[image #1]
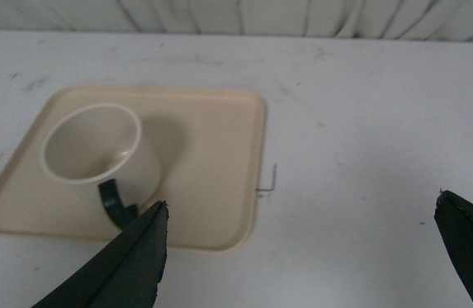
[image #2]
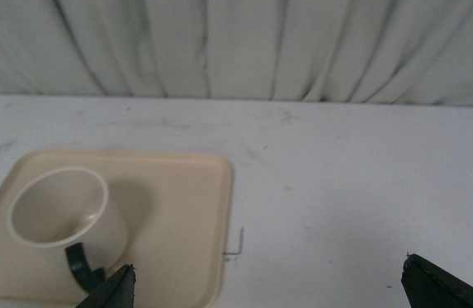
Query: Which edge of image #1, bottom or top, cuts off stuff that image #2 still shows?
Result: top
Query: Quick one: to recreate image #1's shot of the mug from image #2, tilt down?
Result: yes
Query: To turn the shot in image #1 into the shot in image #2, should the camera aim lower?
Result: no
